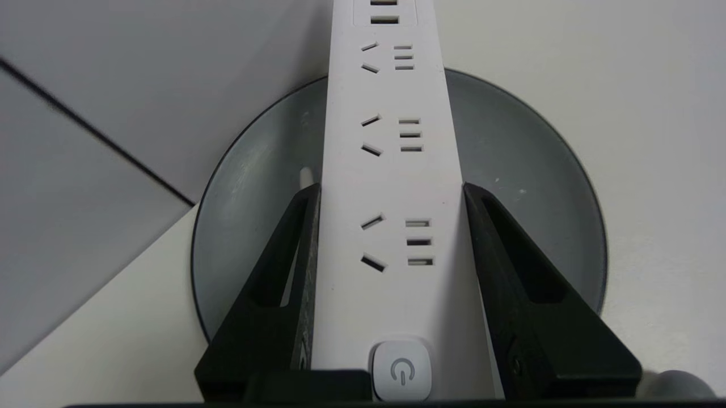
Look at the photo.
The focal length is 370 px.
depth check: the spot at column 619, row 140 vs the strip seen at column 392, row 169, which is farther the spot at column 619, row 140
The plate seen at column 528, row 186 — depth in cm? 21.8 centimetres
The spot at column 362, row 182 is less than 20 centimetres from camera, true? yes
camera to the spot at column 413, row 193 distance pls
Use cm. 12.0 centimetres
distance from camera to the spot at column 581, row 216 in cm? 20.7 centimetres
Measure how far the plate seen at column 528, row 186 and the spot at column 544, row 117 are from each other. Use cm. 6.5 centimetres
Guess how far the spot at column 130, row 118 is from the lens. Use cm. 17.0 centimetres
